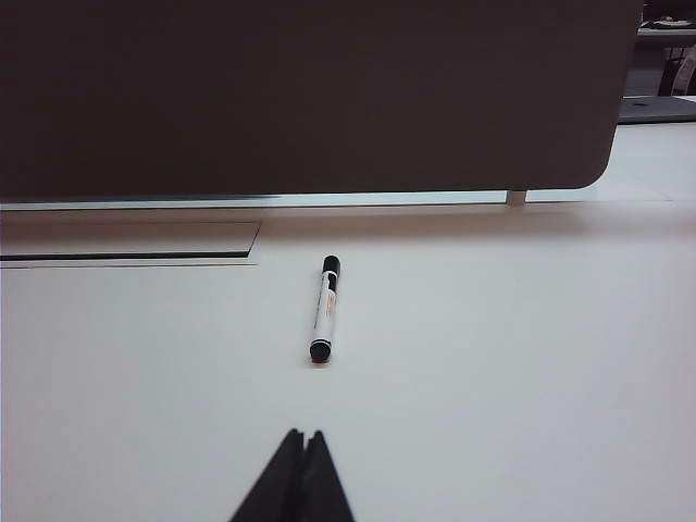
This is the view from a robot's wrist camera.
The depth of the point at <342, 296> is 44.9 centimetres.
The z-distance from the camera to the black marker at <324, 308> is 40.7 centimetres.
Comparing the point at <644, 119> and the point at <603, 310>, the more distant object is the point at <644, 119>.
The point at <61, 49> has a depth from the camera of 52.4 centimetres.
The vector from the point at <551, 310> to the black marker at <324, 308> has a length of 19.5 centimetres.
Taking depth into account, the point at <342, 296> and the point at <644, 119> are 96.2 centimetres apart.
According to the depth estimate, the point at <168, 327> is 40.7 centimetres from the camera.
